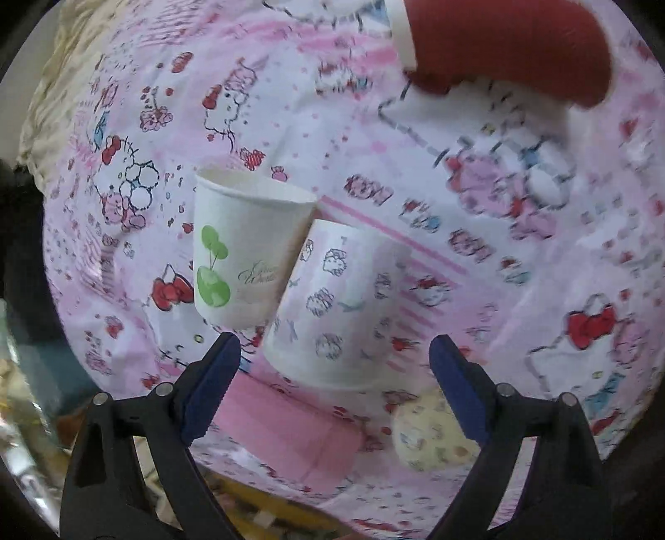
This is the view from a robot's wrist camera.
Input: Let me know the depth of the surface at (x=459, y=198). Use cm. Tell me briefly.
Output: The depth of the surface at (x=459, y=198) is 13.6 cm.
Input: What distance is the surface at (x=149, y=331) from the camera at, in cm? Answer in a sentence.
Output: Along the camera's viewing axis, the surface at (x=149, y=331) is 21.7 cm out.
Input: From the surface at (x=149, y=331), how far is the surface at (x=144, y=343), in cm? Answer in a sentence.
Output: In the real scene, the surface at (x=149, y=331) and the surface at (x=144, y=343) are separated by 4.0 cm, point to point.
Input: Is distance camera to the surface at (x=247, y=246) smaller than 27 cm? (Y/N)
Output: Y
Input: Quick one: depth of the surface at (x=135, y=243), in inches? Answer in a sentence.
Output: The z-distance from the camera to the surface at (x=135, y=243) is 8.4 in.
